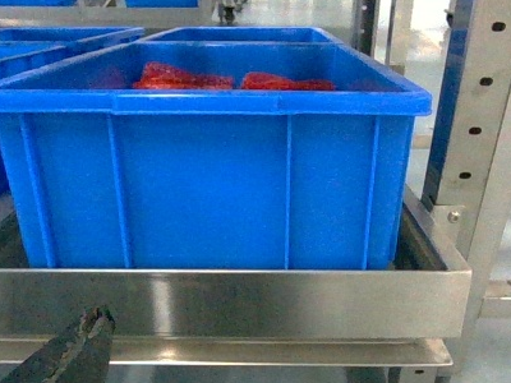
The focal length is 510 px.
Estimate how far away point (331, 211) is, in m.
0.431
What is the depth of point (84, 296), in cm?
45.1
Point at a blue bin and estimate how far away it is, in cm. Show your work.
Location: (129, 179)
Opposite edges: (2, 153), (407, 156)
Apparent size = sqrt((407 - 2)^2 + (156 - 153)^2) = 405 px
Actual size ≈ 32.6 cm
Depth = focal length * actual size / apparent size = 510 * 32.6 / 405 = 41.1 cm
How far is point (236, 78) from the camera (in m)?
0.846
